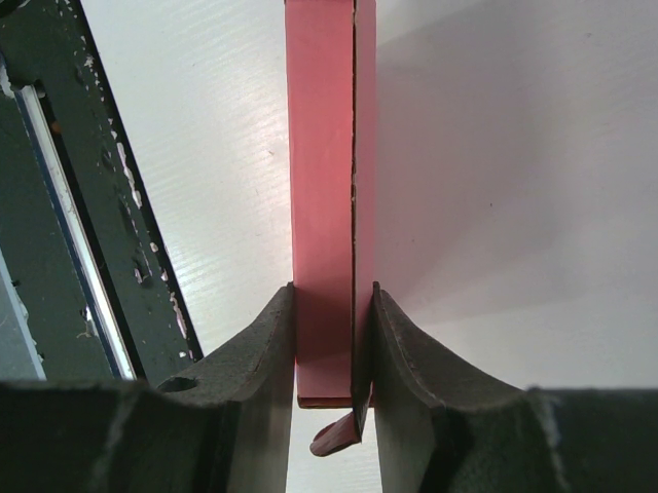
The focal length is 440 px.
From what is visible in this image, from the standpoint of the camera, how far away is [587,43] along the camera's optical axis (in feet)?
0.572

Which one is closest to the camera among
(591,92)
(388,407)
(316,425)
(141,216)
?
(388,407)

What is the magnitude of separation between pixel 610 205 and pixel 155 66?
0.774 ft

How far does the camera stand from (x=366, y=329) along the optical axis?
0.135 meters

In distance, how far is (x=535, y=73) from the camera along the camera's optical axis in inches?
7.17

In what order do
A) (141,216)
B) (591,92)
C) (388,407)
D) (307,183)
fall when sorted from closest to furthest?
(388,407) → (307,183) → (591,92) → (141,216)

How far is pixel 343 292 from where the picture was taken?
134mm

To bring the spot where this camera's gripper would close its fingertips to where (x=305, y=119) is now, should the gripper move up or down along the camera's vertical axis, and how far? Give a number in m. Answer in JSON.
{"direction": "up", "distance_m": 0.054}

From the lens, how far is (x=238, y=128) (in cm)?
23.2

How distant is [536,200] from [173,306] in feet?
0.658

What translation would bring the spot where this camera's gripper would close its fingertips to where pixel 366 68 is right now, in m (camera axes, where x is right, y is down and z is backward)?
(0.009, -0.068, 0.022)

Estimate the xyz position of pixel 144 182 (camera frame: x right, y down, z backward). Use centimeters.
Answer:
(-10.6, -3.7, -25.6)

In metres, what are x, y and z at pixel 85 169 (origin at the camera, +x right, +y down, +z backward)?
(-0.146, -0.046, -0.268)

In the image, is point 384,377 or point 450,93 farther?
point 450,93

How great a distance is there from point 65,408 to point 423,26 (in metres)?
0.205

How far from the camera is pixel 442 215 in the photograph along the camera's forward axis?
0.203 meters

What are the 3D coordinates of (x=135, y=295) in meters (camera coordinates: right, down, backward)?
(-0.116, 0.029, -0.267)

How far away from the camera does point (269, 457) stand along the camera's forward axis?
7.7cm

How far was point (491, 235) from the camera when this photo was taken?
0.196 m

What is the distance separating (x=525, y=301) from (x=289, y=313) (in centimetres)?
12.4

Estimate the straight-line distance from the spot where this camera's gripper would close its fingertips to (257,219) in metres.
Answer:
0.099

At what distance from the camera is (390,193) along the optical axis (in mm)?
209

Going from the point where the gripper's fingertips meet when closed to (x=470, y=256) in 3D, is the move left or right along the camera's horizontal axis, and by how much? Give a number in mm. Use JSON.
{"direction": "right", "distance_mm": 62}

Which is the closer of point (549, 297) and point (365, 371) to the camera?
point (365, 371)

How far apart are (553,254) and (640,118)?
0.063 m

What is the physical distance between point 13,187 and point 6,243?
0.039 metres

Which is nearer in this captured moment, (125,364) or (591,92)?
(591,92)
